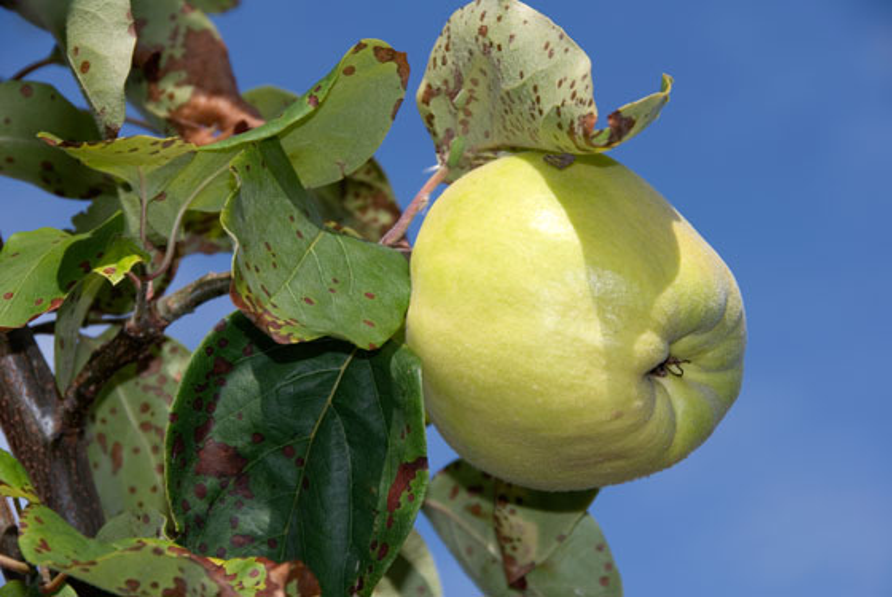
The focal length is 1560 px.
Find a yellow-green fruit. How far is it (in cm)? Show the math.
Location: (572, 325)
Endpoints: (442, 198), (696, 446)
Size in pixels = sqrt((696 - 442)^2 + (446 - 198)^2) = 355 px
Real size: about 8.5 cm
Distance from the camera = focal length * real size / size in pixels = 1560 * 8.5 / 355 = 37.4 cm
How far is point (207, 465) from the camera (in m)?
0.393
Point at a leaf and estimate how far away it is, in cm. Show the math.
Location: (306, 261)
Endpoints: (233, 163), (383, 343)
Size in pixels = sqrt((383 - 233)^2 + (343 - 163)^2) = 234 px
Real size: about 5.6 cm
Distance from the camera = focal length * real size / size in pixels = 1560 * 5.6 / 234 = 37.3 cm
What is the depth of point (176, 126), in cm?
50.9
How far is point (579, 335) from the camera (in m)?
0.364
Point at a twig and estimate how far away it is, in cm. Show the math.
Location: (134, 344)
Endpoints: (58, 429), (228, 273)
Size in pixels = sqrt((228 - 58)^2 + (429 - 273)^2) = 231 px
Real size: about 6.4 cm
Distance from the camera = focal length * real size / size in pixels = 1560 * 6.4 / 231 = 43.2 cm
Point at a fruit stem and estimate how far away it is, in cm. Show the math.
Location: (414, 207)
Endpoints: (384, 245), (446, 166)
Size in pixels = sqrt((446 - 384)^2 + (245 - 166)^2) = 100 px
Real size: about 2.6 cm
Distance from the camera = focal length * real size / size in pixels = 1560 * 2.6 / 100 = 40.6 cm
